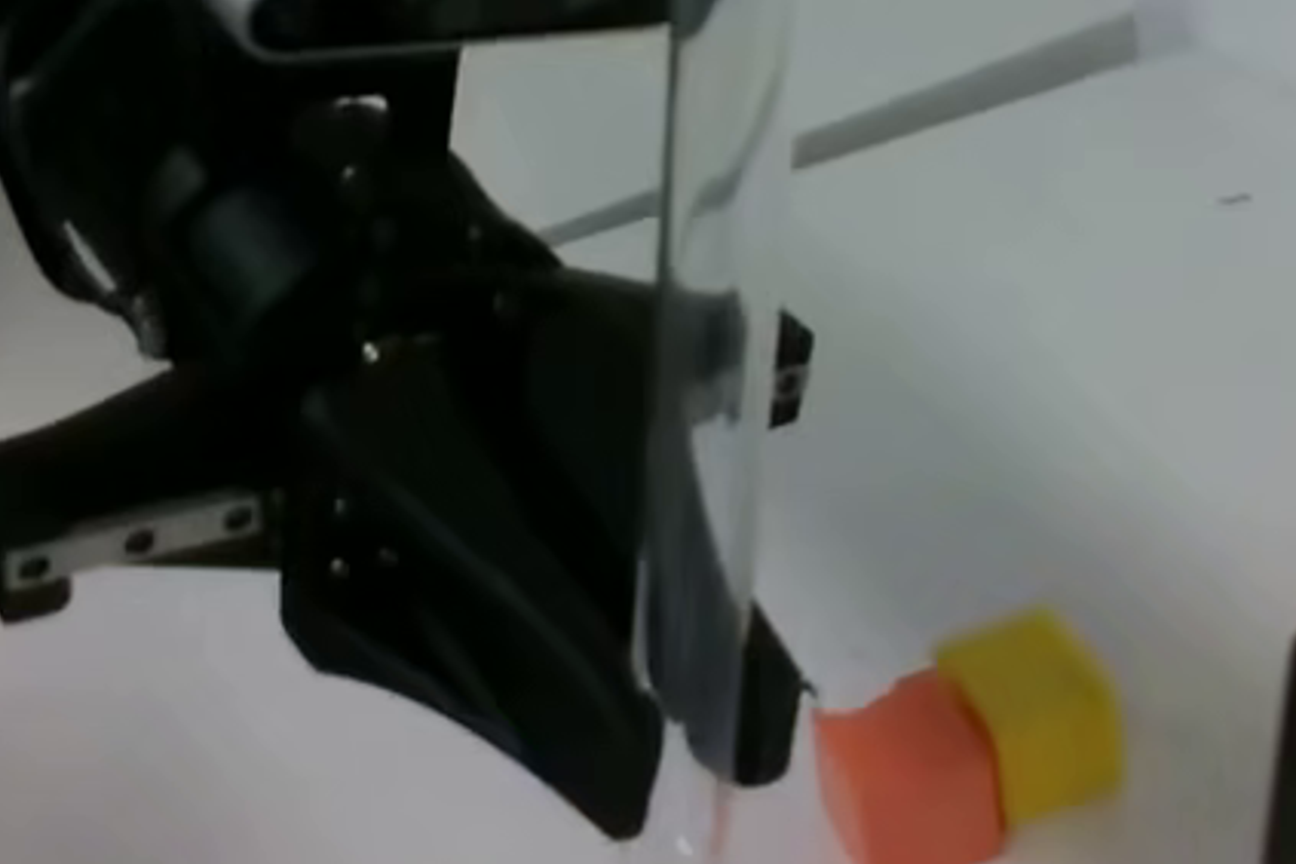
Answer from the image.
1. Quick check: width of the yellow block at [1037, 712]?
approx. 3.4 centimetres
2. I'd like the real length of the yellow block at [1037, 712], please.
approx. 5.1 centimetres
3. The yellow block at [1037, 712] from the orange block at [905, 785], distance?
approx. 3.8 centimetres
